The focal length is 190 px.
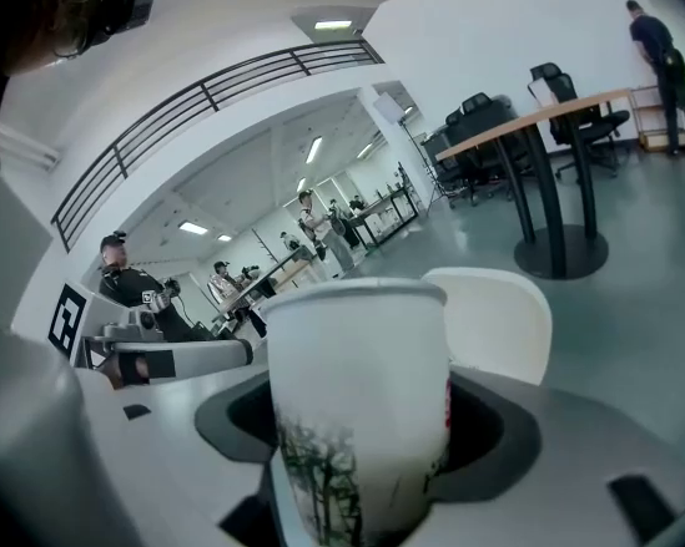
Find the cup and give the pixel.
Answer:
(357,420)

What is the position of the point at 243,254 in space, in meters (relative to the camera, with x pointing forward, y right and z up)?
(5.676, -3.126, 0.588)

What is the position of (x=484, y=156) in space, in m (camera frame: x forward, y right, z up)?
(1.468, 1.467, 1.253)

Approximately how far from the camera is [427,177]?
2.748m

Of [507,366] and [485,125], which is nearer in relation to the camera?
[507,366]

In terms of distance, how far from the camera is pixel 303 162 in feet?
15.629

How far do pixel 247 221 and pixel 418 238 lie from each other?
5.430m

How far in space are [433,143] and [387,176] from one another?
13.324ft

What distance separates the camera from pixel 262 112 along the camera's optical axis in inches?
75.50

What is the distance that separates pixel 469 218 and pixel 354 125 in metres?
4.308

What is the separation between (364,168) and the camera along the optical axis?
577.0cm

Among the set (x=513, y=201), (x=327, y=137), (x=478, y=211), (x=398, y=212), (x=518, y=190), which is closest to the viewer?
(x=518, y=190)

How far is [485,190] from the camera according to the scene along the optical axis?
1834 millimetres

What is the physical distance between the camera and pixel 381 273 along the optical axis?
1936mm

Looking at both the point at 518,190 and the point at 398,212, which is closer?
the point at 518,190

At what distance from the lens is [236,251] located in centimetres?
563.3

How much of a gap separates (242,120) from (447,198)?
313.1cm

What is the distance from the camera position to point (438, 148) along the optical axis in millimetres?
2182
